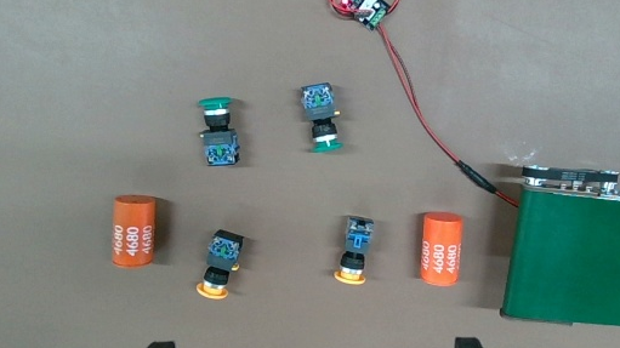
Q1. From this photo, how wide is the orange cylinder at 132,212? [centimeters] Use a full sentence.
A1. The orange cylinder at 132,212 measures 4.5 centimeters across.

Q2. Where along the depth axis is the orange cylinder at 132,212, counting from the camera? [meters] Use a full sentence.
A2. Measured from the camera, the orange cylinder at 132,212 is 0.546 meters away.

